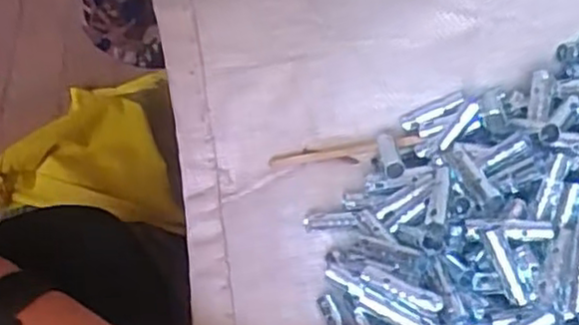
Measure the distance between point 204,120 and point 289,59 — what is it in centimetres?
6.3

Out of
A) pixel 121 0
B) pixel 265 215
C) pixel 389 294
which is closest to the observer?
pixel 389 294

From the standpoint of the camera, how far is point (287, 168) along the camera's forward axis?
0.427m

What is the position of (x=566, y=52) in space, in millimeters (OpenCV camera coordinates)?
(153, -62, 409)

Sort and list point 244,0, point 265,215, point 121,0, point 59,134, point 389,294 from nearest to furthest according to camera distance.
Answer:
point 389,294, point 244,0, point 265,215, point 121,0, point 59,134

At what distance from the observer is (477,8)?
0.382 metres

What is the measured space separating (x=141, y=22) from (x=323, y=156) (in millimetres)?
177

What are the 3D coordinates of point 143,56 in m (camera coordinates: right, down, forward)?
(-0.113, -0.082, 0.521)

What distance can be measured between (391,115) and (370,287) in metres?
0.133

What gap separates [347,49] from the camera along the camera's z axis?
15.92 inches

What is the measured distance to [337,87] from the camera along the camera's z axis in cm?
42.5

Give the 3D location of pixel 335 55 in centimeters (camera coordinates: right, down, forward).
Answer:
(2.6, -6.2, 40.7)

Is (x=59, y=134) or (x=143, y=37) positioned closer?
(x=143, y=37)

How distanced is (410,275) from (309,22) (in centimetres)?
14.7

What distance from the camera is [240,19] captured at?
1.257 feet

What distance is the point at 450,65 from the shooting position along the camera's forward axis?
1.362 feet

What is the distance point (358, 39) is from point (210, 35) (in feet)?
0.276

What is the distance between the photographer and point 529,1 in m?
0.379

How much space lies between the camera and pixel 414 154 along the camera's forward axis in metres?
0.419

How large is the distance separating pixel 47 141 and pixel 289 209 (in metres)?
0.636

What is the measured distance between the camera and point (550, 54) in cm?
41.3

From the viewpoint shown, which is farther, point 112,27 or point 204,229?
point 112,27
